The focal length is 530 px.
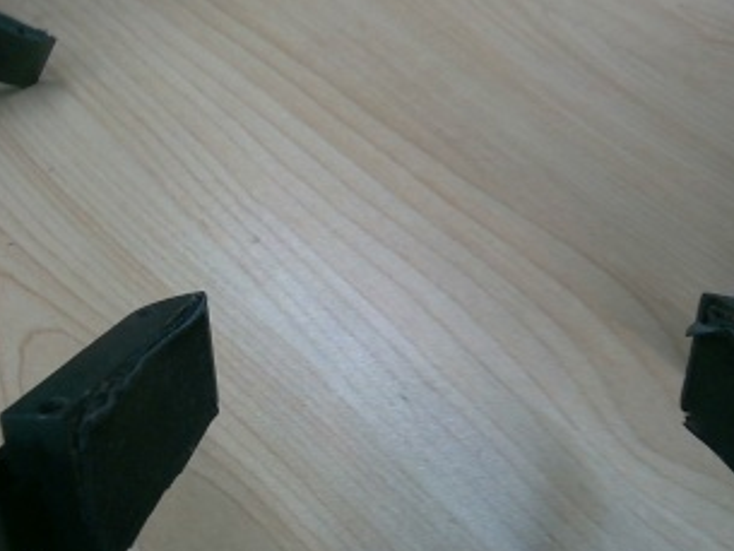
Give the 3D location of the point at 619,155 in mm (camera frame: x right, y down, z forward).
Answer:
(91, -43, 183)

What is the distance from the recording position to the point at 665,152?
0.182 m

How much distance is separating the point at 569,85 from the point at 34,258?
19.9 cm

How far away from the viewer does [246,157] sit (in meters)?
0.189

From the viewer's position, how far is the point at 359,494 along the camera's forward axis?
129mm

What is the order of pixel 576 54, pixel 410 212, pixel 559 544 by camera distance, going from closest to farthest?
pixel 559 544 < pixel 410 212 < pixel 576 54

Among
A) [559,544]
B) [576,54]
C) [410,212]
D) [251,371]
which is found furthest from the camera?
[576,54]

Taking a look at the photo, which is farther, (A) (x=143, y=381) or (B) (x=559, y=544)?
(B) (x=559, y=544)

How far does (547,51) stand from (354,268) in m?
0.130

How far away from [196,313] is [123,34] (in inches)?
7.60

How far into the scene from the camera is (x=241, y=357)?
0.489 ft

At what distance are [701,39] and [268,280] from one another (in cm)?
20.8

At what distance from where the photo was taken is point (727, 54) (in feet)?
0.685

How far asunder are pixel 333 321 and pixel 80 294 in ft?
0.251

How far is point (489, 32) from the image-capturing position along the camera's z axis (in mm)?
221

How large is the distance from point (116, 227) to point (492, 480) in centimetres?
13.8

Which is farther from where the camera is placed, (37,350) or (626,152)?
(626,152)

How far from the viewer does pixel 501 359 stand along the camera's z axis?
5.70 inches

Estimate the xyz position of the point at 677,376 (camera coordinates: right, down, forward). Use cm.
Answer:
(8.7, 2.8, 14.0)

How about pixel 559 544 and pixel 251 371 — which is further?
pixel 251 371

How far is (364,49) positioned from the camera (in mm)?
218

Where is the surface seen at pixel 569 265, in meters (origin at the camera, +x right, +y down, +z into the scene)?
(0.063, -0.003, 0.160)

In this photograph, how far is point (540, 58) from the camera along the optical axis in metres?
0.211
